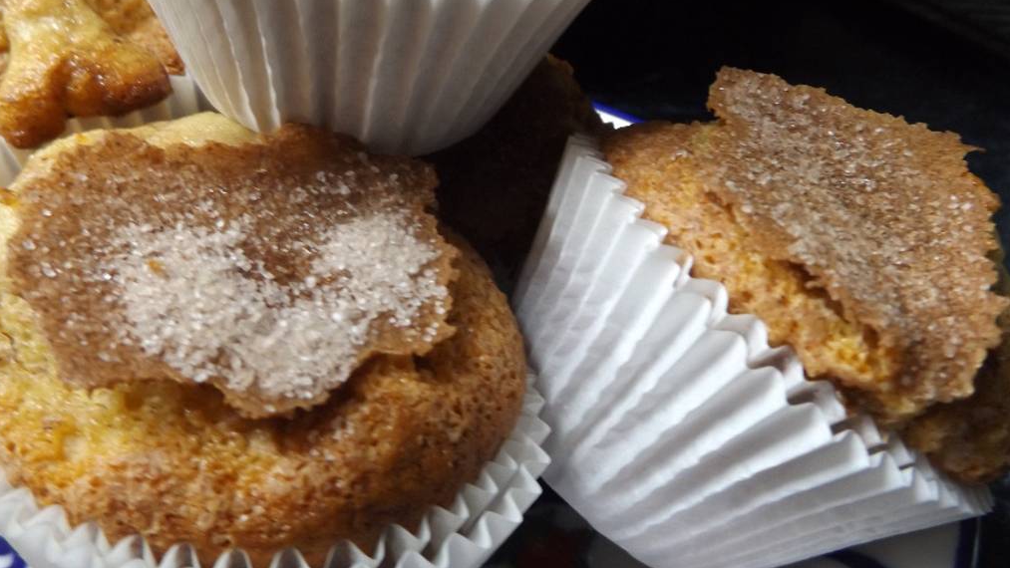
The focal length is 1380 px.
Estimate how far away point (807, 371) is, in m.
0.15
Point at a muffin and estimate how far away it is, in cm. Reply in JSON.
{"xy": [225, 339], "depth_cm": 15.2}
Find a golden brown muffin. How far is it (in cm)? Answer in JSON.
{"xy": [194, 426], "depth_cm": 15.4}
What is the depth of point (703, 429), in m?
0.17
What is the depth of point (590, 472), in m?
0.18
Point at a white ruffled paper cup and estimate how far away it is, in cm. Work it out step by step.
Location: (695, 406)
Endpoints: (529, 255), (845, 545)
Size in pixels = √((845 - 529)² + (545 - 255)²) = 429 px
Actual size ≈ 5.4 cm
Distance from the camera = focal length · actual size / size in pixels = 1380 · 5.4 / 429 = 17.4 cm
